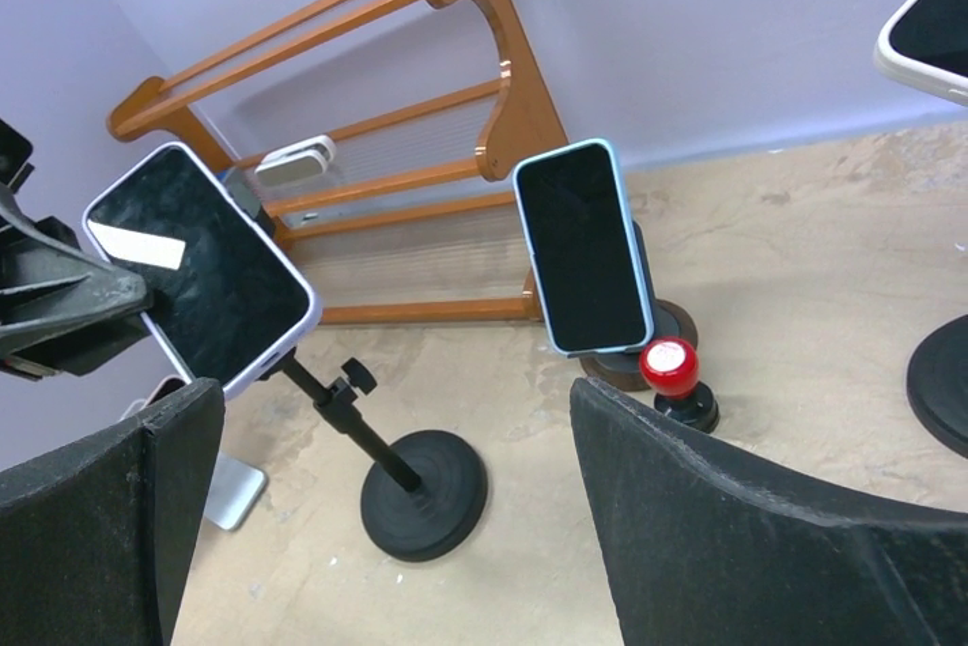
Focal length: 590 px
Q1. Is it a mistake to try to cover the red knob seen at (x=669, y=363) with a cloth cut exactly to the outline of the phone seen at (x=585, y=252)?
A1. No

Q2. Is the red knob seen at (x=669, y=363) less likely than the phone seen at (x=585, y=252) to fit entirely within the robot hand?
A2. No

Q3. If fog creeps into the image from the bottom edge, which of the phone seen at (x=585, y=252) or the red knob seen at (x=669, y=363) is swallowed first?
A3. The red knob

